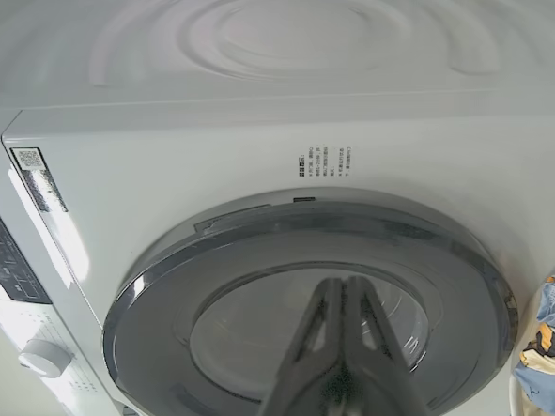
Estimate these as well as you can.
In three-dimensional space, how far apart are the spot at x=183, y=239 and the door @ x=161, y=328?
Roughly 142 millimeters.
Which is the closer of the two, the door @ x=161, y=328 or the spot at x=331, y=239?
The spot at x=331, y=239.
Tell me the distance from the camera to the spot at x=496, y=315.
Roughly 486 millimeters.
Distance from the spot at x=413, y=269 to the spot at x=496, y=315?
Roughly 118 millimeters.
depth check: the spot at x=423, y=345 beyond the spot at x=413, y=269?
Yes.
